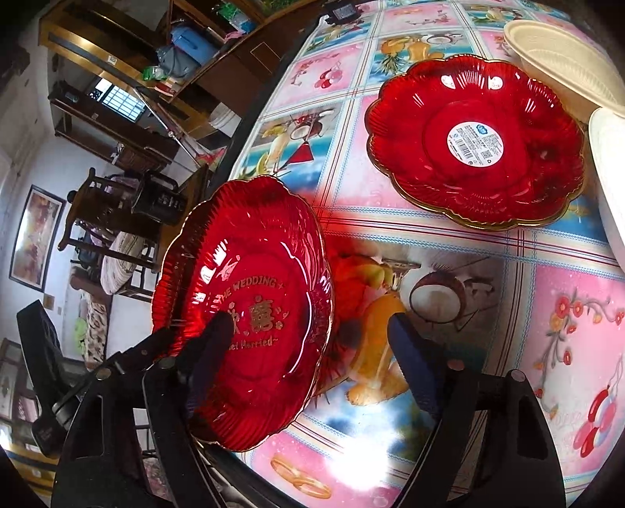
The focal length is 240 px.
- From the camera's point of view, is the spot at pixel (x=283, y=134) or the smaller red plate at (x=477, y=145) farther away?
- I'd go with the spot at pixel (x=283, y=134).
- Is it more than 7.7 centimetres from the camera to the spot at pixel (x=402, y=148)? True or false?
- true
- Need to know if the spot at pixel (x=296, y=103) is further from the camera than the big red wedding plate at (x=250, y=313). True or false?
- true
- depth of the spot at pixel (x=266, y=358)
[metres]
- Roughly 0.164 metres from the viewpoint.
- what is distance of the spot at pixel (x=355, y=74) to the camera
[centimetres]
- Somewhere near 21.1 centimetres.
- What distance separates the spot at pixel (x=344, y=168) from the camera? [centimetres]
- 17.9 centimetres or so.
